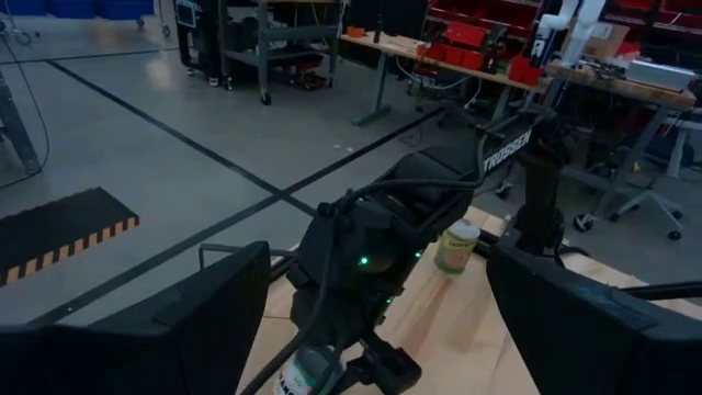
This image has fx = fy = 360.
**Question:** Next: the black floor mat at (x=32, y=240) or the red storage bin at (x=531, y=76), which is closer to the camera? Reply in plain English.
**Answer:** In the comparison between the black floor mat at (x=32, y=240) and the red storage bin at (x=531, y=76), the closer to the camera is the black floor mat.

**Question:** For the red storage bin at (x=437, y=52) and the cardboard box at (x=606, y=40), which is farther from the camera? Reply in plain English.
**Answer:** Out of the red storage bin at (x=437, y=52) and the cardboard box at (x=606, y=40), the one further from the camera is the red storage bin.

